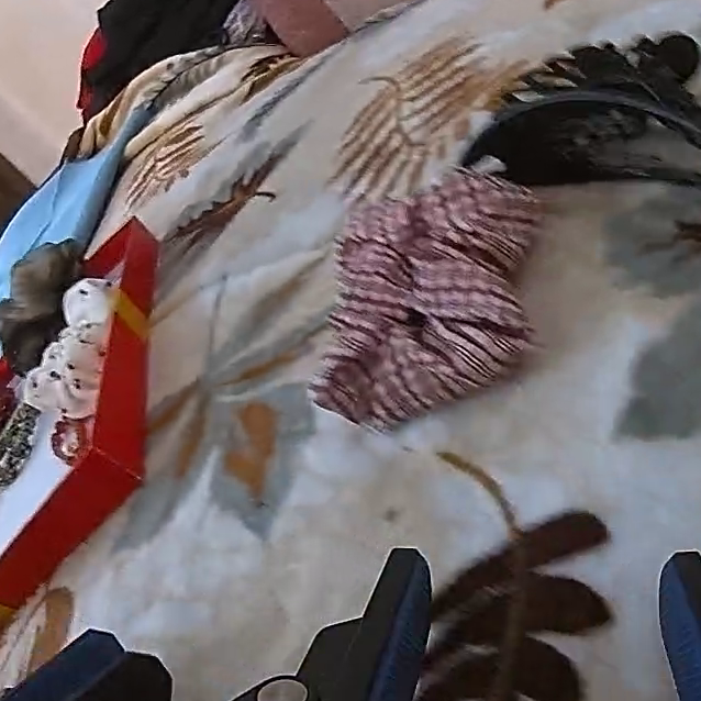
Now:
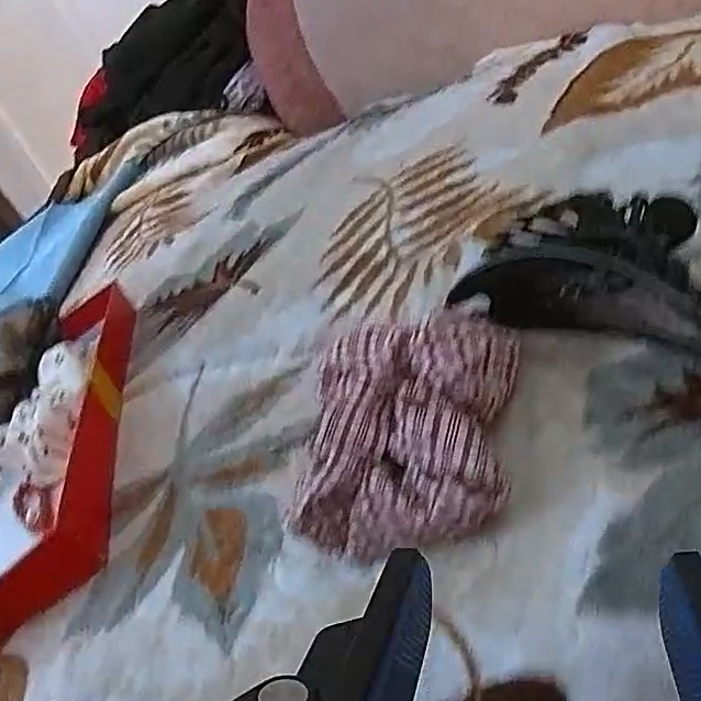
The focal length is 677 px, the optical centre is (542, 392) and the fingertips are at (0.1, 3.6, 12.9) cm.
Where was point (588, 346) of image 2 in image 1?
[605, 193]
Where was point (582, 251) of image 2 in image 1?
[590, 94]
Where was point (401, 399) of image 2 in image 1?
[419, 258]
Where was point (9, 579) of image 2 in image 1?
[48, 513]
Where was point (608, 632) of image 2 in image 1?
[646, 460]
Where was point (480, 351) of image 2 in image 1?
[496, 205]
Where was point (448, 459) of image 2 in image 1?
[471, 310]
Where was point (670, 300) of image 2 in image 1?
[683, 135]
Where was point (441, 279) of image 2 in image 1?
[453, 153]
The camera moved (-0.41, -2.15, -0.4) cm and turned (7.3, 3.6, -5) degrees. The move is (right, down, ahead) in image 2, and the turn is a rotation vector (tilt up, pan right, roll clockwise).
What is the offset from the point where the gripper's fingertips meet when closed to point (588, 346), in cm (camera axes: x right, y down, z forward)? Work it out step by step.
In image 1: (605, 193)
Lens distortion: too large to triangulate
Depth by eye ≈ 23.4 cm
Right of the camera = (x − centre x) × depth / focal length = (588 − 542) × 23.4 / 677 = 1.6 cm
Down from the camera = (y − centre y) × depth / focal length = (346 − 392) × 23.4 / 677 = -1.6 cm
Offset = (right, down, depth) − fingertips = (1.6, -1.6, 23.4) − (0.1, 3.6, 12.9) = (1.5, -5.2, 10.5) cm
Would closing now pinch that exact spot? no
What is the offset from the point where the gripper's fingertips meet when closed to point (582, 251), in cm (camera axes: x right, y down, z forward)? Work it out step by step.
In image 1: (590, 94)
Lens distortion: too large to triangulate
Depth by eye ≈ 21.9 cm
Right of the camera = (x − centre x) × depth / focal length = (582 − 542) × 21.9 / 677 = 1.3 cm
Down from the camera = (y − centre y) × depth / focal length = (251 − 392) × 21.9 / 677 = -4.6 cm
Offset = (right, down, depth) − fingertips = (1.3, -4.6, 21.9) − (0.1, 3.6, 12.9) = (1.2, -8.2, 9.0) cm
Would closing now pinch that exact spot? no
